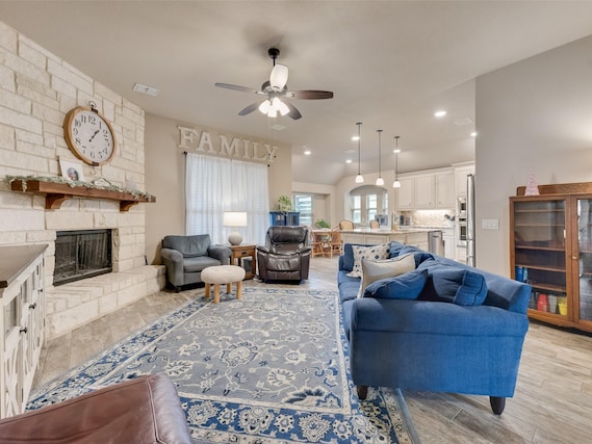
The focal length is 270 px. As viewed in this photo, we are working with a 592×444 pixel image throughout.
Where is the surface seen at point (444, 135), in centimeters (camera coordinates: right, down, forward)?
(327, -191, 599)

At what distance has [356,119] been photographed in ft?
16.0

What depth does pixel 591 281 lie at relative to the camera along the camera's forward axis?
2.71m

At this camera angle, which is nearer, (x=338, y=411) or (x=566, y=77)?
(x=338, y=411)

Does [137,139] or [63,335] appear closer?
[63,335]

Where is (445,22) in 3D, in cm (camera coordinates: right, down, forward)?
(132, -177, 240)

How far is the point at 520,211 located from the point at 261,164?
449 cm

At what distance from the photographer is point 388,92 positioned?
12.4ft

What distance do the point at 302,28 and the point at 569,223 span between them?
3.24 metres

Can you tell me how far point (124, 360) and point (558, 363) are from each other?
350 cm

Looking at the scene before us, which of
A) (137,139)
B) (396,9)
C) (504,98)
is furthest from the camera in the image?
(137,139)

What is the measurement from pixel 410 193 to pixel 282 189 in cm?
402

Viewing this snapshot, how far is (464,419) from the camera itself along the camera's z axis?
1.59 metres

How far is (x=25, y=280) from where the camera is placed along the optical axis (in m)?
1.50

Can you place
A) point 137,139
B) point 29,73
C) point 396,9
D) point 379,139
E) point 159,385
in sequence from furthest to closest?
1. point 379,139
2. point 137,139
3. point 29,73
4. point 396,9
5. point 159,385

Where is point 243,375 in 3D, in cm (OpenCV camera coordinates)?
(-39, 113, 196)

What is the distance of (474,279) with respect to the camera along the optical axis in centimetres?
163

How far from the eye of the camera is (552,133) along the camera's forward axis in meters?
3.01

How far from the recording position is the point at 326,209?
33.2ft

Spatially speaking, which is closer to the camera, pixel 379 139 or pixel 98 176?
pixel 98 176

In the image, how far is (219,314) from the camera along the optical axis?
3118 mm

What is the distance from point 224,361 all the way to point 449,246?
22.2 ft

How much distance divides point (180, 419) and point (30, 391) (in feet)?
5.65
